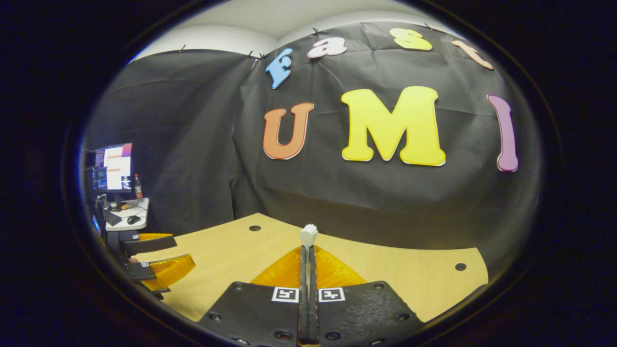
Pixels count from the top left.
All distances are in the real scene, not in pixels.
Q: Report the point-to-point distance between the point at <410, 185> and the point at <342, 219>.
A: about 28 cm
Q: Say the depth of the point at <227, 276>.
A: about 32 cm
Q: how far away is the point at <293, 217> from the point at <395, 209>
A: about 44 cm
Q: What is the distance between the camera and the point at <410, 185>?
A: about 40 cm
